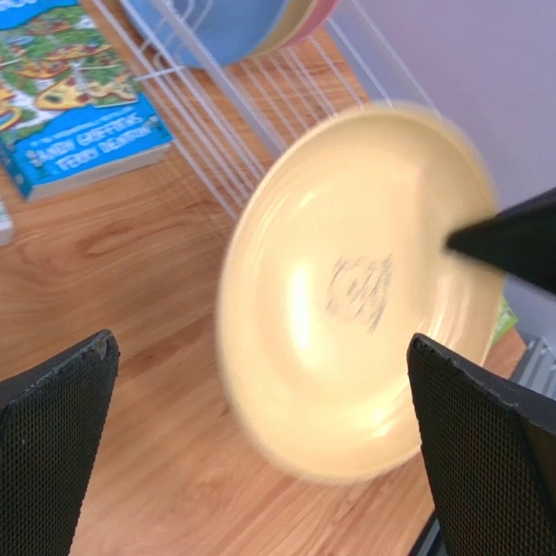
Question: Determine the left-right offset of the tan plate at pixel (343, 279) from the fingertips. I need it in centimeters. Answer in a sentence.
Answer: The TCP must translate sideways to align with the tan plate at pixel (343, 279), by 4.5 centimeters right.

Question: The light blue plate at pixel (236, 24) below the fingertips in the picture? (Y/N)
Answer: N.

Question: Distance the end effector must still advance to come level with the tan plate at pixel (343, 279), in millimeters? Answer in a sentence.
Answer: The remaining forward travel before the fingers are even with the tan plate at pixel (343, 279) is 102 millimeters.

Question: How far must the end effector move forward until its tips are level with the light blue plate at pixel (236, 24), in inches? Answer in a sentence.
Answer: Moving straight along its axis, the tool tip reaches the level of the light blue plate at pixel (236, 24) after 15.8 inches.

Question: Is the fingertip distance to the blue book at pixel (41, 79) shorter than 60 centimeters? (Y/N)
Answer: Y

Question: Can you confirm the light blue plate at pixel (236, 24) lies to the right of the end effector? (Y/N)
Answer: N

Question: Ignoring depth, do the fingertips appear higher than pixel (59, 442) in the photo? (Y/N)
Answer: Y.

